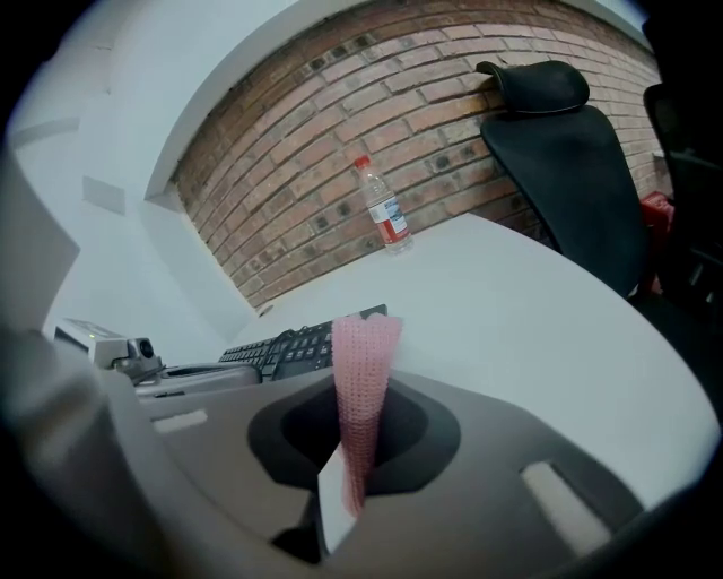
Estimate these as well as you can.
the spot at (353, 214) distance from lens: 17.9 inches
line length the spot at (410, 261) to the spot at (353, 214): 9.0 inches
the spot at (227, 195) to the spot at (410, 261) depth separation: 4.9 inches
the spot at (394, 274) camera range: 12.8 inches
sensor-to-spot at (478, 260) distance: 9.0 inches
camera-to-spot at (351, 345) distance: 2.8 inches
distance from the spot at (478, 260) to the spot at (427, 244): 5.7 inches
